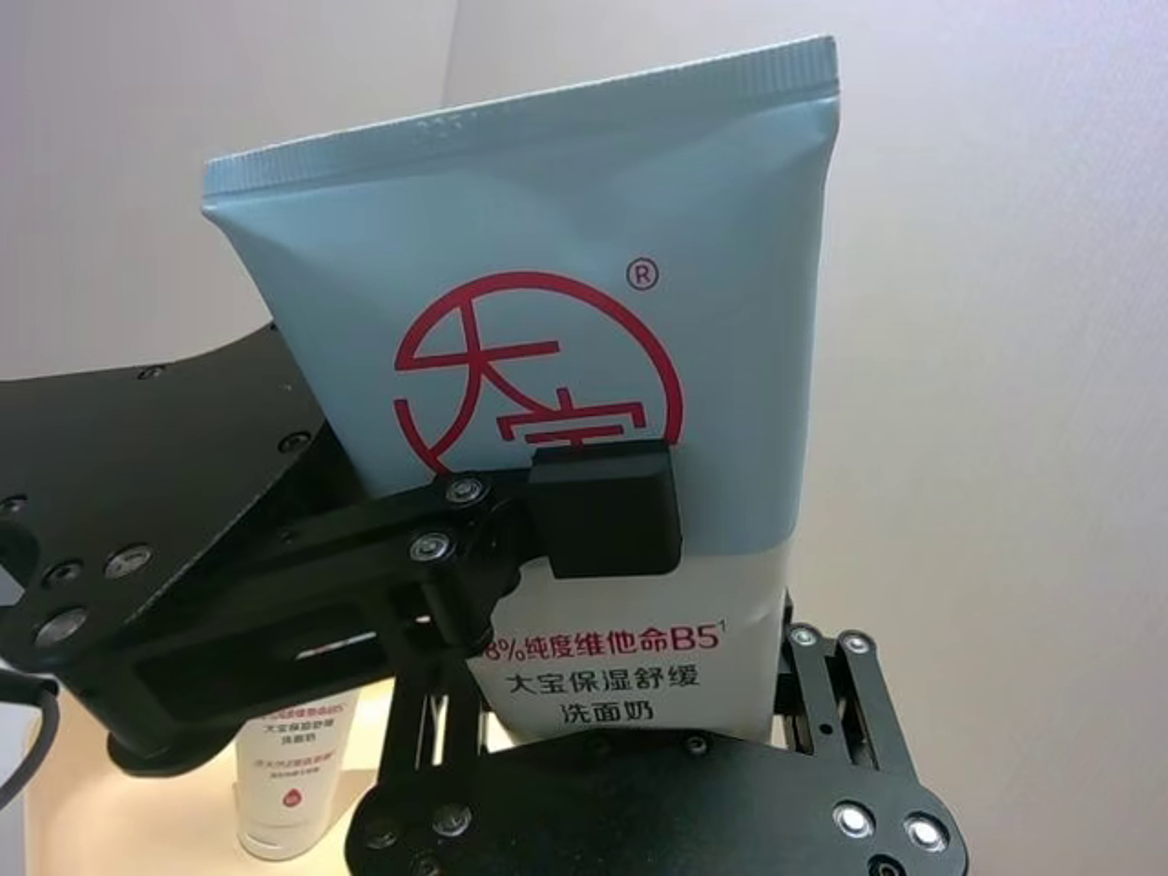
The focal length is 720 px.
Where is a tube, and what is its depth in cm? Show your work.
Location: (289, 752)
Edges: (237, 758), (339, 781)
Apparent size = sqrt((339 - 237)**2 + (781 - 758)**2) = 105 px
True size ~ 5.3 cm
Distance from the camera = focal length * true size / apparent size = 720 * 5.3 / 105 = 36.3 cm
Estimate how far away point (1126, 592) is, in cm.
28.1
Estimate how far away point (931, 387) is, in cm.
34.0
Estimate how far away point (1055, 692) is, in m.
0.303
